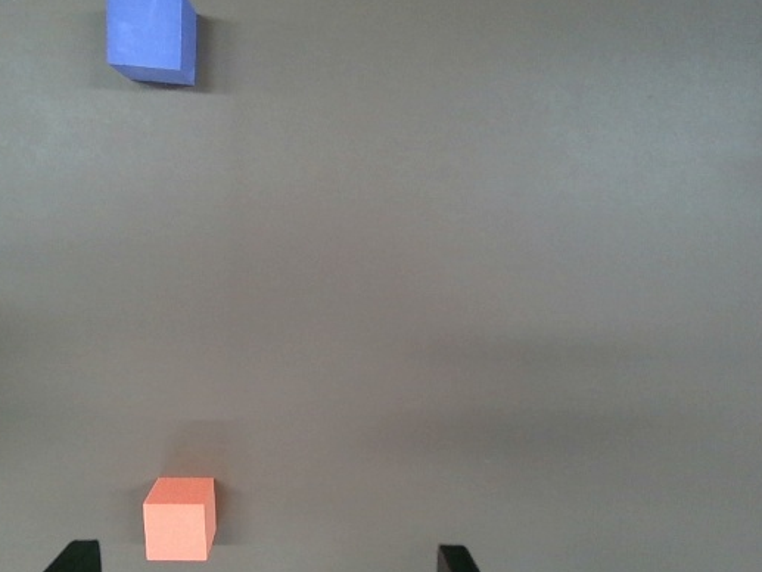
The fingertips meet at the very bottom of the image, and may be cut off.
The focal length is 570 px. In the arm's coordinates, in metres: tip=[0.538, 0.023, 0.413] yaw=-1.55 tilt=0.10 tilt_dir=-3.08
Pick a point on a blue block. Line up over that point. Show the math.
Blue block: at (152, 24)
Going straight down, the gripper lands at: (294, 317)
Offset right in the picture ≈ -0.109 m
Offset up in the picture ≈ 0.250 m
Picture right, in the arm's axes = (cos(yaw), sin(yaw)) = (cos(-1.55), sin(-1.55)) = (0.021, -1.000)
Picture up, in the arm's axes = (-sin(yaw), cos(yaw)) = (1.000, 0.021)
Move = offset right * picture right + offset up * picture up = -0.109 * (0.021, -1.000) + 0.250 * (1.000, 0.021) = (0.248, 0.114) m
Target = tip + move = (0.538, 0.023) + (0.248, 0.114) = (0.786, 0.137) m
Length of the move = sqrt(0.248^2 + 0.114^2) = 0.273 m
Lined up before the move (within 0.02 m)? 0.273 >= 0.02, so no
